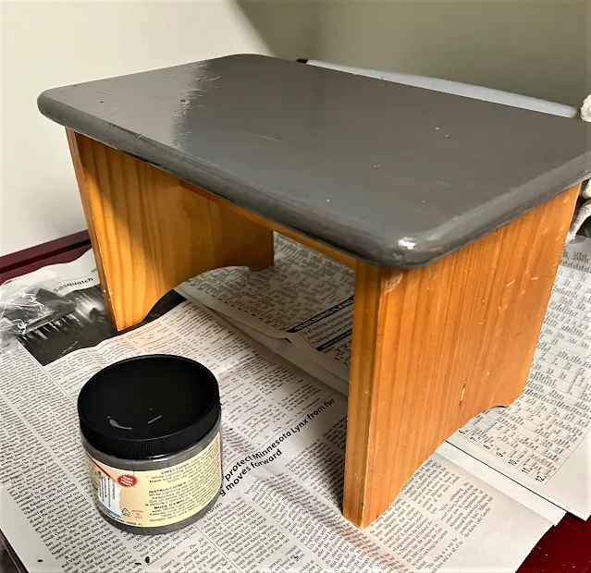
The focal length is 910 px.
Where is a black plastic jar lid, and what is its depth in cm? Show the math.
Position in the image: (148, 406)
Opposite edges: (80, 419), (218, 395)
Size in the image = √((218 - 80)² + (419 - 395)²) = 140 px
True size ≈ 9.1 cm
Distance = focal length · true size / size in the image = 910 · 9.1 / 140 = 59.1 cm
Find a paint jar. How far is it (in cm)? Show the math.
Position in the image: (152, 442)
Opposite edges: (148, 357), (157, 532)
Size in the image = √((157 - 148)² + (532 - 357)²) = 175 px
True size ≈ 11.4 cm
Distance = focal length · true size / size in the image = 910 · 11.4 / 175 = 59.3 cm
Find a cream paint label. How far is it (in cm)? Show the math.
Position in the image: (158, 489)
Opposite edges: (96, 498), (221, 478)
Size in the image = √((221 - 96)² + (498 - 478)²) = 127 px
True size ≈ 8.2 cm
Distance = focal length · true size / size in the image = 910 · 8.2 / 127 = 58.8 cm
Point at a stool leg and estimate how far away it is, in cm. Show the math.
Position in the image: (443, 349)
Opposite edges: (343, 510), (573, 188)
Size in the image = √((573 - 343)² + (510 - 188)²) = 396 px
True size ≈ 25.9 cm
Distance = focal length · true size / size in the image = 910 · 25.9 / 396 = 59.5 cm
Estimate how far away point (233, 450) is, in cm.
68.4
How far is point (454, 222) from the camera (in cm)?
50.0
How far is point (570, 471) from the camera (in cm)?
66.2
